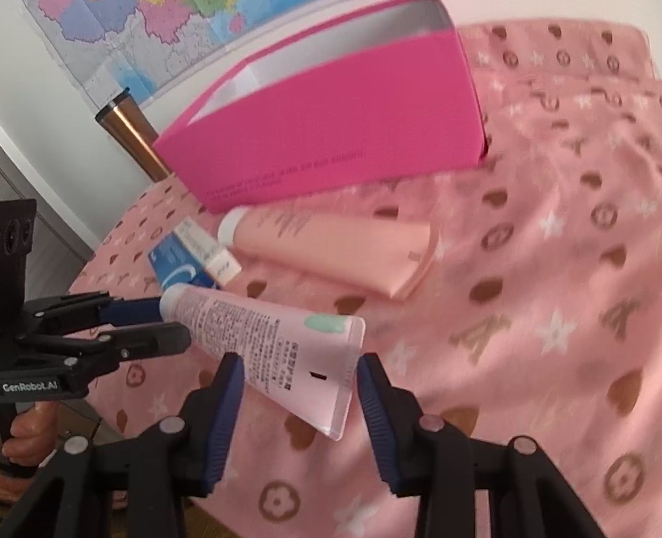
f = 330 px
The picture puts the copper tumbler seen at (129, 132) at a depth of 48 centimeters.
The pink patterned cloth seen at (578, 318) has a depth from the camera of 12 centimeters.
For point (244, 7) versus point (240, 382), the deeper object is point (244, 7).
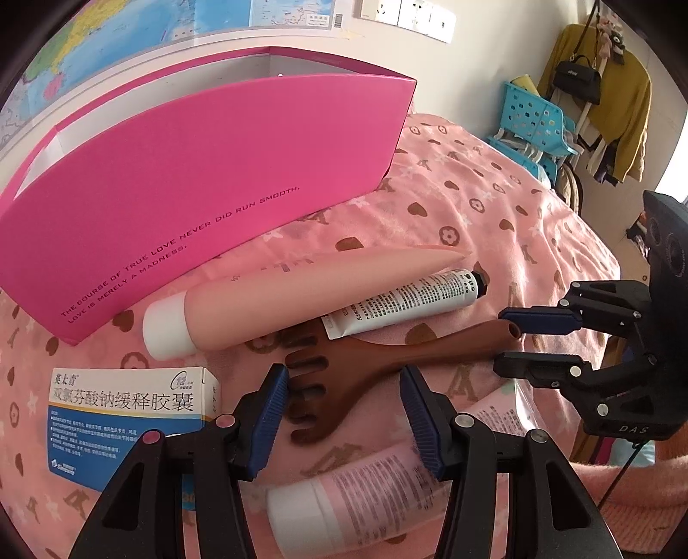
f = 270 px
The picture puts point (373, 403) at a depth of 12 centimeters.
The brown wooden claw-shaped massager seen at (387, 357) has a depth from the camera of 12 centimeters.
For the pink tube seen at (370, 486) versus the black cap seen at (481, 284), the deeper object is the black cap.
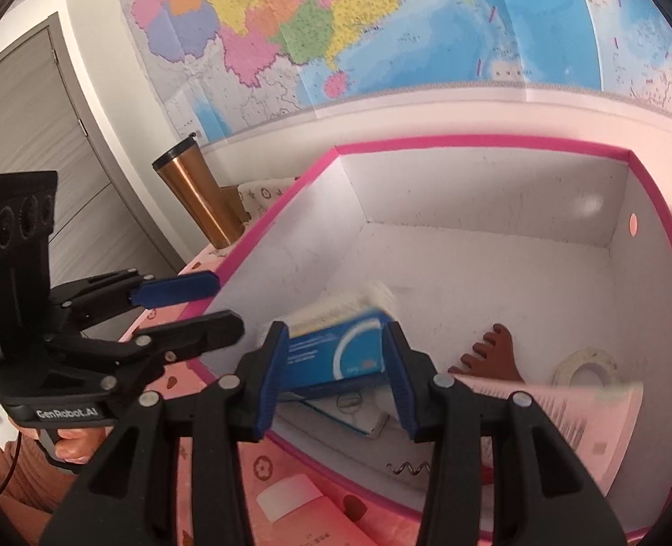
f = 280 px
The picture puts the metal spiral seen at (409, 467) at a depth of 13 centimeters.
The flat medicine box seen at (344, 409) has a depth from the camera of 17 centimeters.
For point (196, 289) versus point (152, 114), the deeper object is point (152, 114).
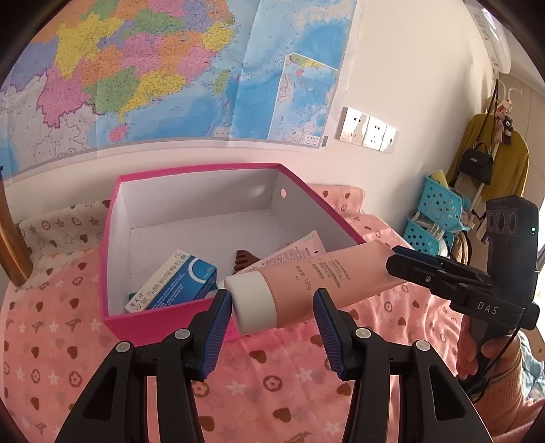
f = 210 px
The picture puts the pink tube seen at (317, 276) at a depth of 14 centimeters.
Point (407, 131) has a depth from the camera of 52 centimeters.
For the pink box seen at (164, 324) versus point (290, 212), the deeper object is point (290, 212).
